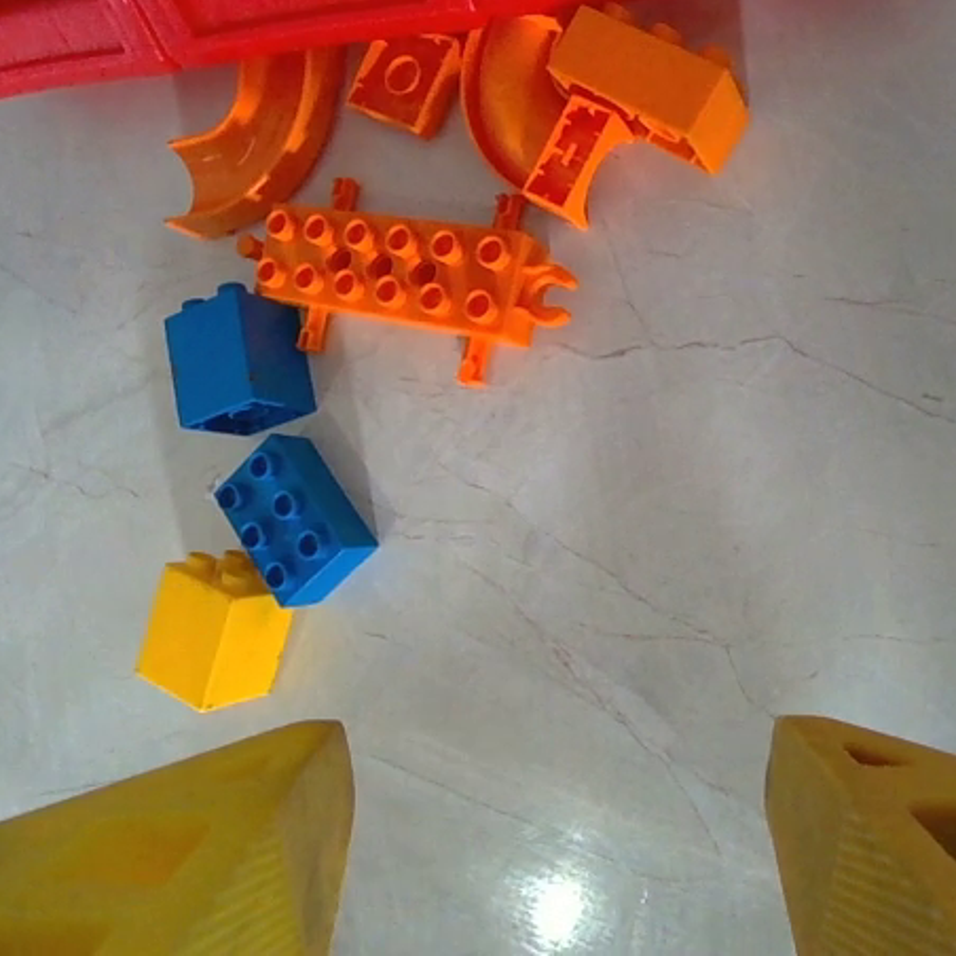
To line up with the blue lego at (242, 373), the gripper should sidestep left.
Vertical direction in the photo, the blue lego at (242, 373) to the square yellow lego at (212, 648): down.
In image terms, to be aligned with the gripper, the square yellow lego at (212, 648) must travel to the right.
